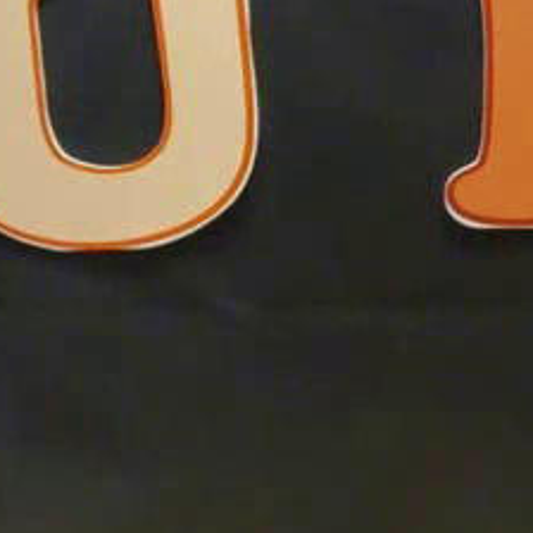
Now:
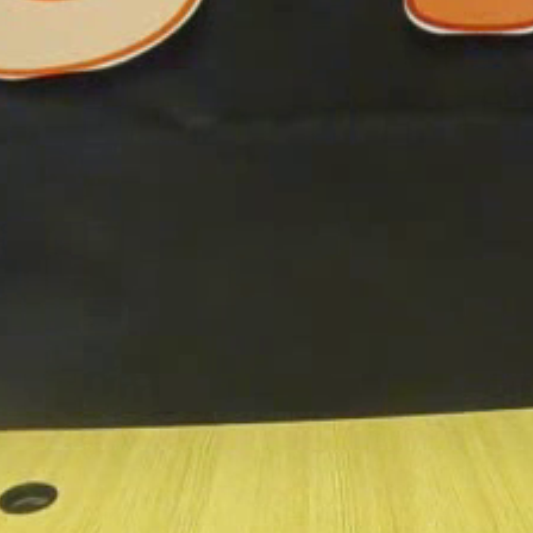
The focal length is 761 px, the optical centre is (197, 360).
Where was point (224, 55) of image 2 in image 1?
[264, 238]
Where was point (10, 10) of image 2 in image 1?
[59, 180]
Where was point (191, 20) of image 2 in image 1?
[235, 205]
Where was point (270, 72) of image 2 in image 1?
[309, 257]
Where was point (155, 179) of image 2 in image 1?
[192, 356]
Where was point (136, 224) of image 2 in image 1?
[171, 398]
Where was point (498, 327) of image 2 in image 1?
[518, 508]
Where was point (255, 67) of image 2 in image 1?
[296, 252]
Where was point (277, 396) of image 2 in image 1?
out of view
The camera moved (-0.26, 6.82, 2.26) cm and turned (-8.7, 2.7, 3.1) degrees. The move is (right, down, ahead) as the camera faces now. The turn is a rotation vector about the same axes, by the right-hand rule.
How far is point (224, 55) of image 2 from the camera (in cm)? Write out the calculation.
In image 1: (264, 238)
Lens distortion: too large to triangulate
Estimated depth: about 54.9 cm
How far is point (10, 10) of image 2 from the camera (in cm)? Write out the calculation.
In image 1: (59, 180)
Lens distortion: too large to triangulate
Estimated depth: about 54.8 cm
